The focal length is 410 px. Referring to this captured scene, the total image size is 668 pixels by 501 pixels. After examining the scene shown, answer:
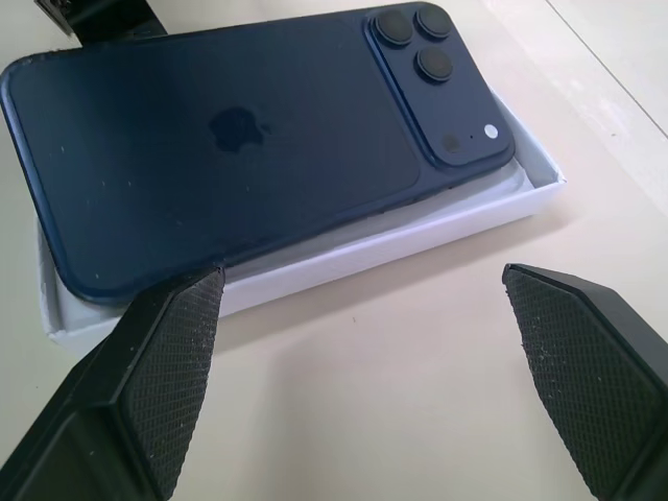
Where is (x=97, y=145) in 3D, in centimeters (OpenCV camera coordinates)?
(-6.6, -3.0, 11.6)

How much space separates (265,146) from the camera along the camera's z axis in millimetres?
129

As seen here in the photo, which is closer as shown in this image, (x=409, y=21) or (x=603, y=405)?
(x=603, y=405)

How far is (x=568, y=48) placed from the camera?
0.234 metres

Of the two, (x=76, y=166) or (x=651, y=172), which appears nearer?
(x=76, y=166)

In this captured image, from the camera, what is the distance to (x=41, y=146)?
0.369 ft

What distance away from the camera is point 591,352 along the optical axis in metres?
0.068

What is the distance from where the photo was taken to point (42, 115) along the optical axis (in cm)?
11.5

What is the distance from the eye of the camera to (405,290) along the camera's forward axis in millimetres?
147

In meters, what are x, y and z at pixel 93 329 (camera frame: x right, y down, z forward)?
(-0.062, 0.021, 0.107)

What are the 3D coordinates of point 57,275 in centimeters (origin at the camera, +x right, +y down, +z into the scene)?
(-7.5, 0.7, 11.2)

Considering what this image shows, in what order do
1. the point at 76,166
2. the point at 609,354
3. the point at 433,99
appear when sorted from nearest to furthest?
the point at 609,354, the point at 76,166, the point at 433,99

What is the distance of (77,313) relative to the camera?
111 millimetres

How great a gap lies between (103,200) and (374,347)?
92 millimetres

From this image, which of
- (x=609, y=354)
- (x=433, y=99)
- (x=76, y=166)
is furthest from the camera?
(x=433, y=99)

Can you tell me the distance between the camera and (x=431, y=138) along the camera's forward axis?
150mm

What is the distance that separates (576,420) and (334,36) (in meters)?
0.141

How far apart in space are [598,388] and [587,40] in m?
0.252

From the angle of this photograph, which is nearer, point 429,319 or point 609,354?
point 609,354

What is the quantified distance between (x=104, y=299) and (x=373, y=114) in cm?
10.4

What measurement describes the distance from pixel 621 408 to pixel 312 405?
83mm

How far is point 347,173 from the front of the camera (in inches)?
5.33

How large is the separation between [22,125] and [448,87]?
14.3cm
